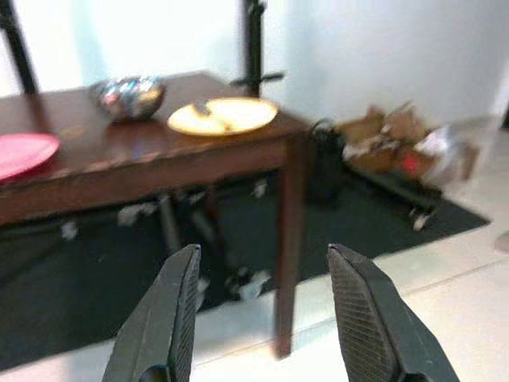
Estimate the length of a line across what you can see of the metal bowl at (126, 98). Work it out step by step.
Actual size ≈ 14.3 cm
Edge pixels: (92, 100), (163, 97)
Size in pixels = √((163 - 92)² + (100 - 97)²) = 71 px
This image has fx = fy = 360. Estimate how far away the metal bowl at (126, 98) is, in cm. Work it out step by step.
Distance from the camera = focal length × actual size / size in pixels = 360 × 14.3 / 71 = 72.5 cm
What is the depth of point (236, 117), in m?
0.700
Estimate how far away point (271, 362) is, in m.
0.929
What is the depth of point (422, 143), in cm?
161.5
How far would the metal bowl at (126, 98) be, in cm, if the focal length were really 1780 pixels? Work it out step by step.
Distance from the camera = focal length × actual size / size in pixels = 1780 × 14.3 / 71 = 358.5 cm
